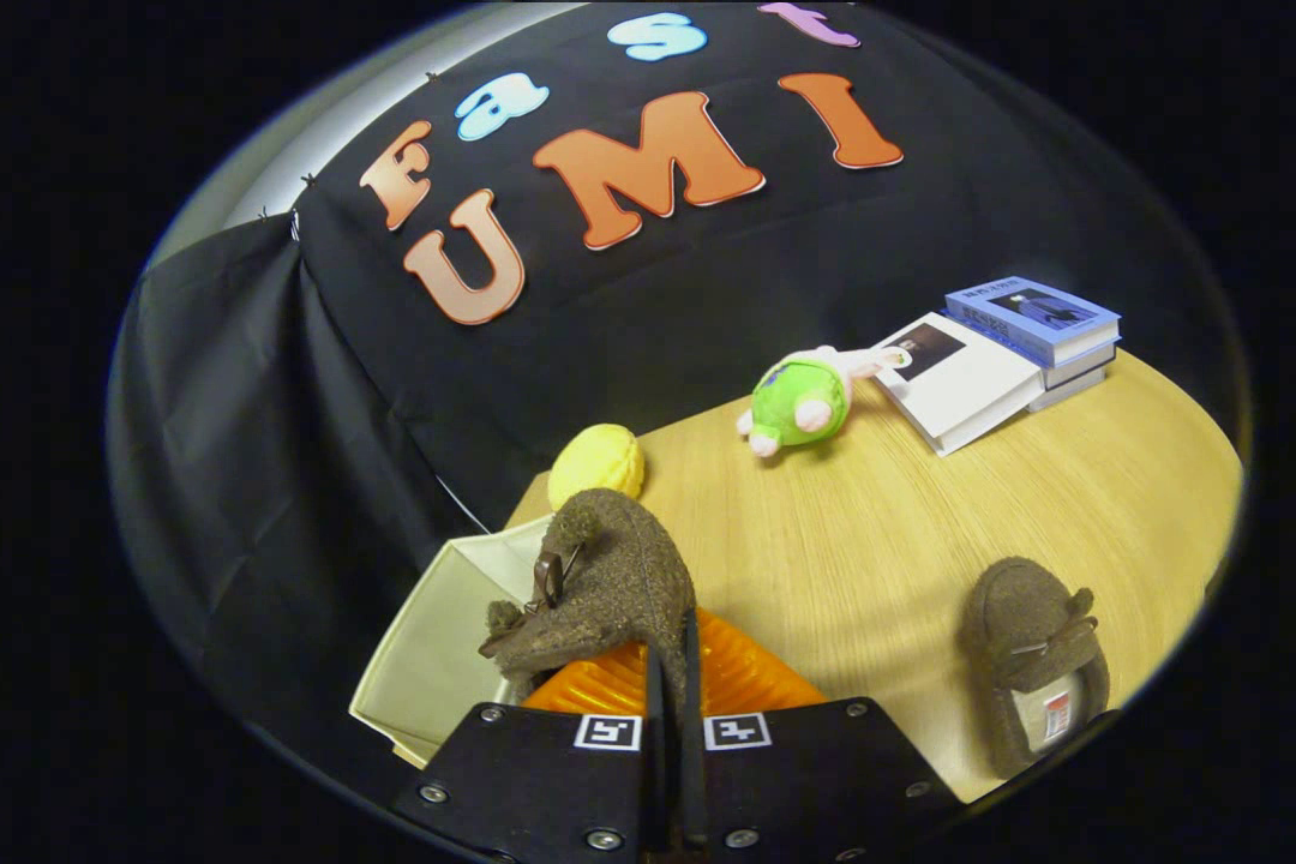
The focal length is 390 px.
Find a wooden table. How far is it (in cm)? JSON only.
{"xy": [881, 528], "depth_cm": 33.1}
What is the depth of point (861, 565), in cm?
31.0
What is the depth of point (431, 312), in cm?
73.9
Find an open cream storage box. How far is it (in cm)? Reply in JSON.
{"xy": [437, 648], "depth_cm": 28.2}
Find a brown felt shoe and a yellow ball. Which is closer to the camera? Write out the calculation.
Brown felt shoe: pixel (605, 588), depth ≈ 13.2 cm
Yellow ball: pixel (597, 462), depth ≈ 53.6 cm
Comparison: 13.2 < 53.6
Closer to the camera: brown felt shoe
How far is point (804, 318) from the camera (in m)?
0.673
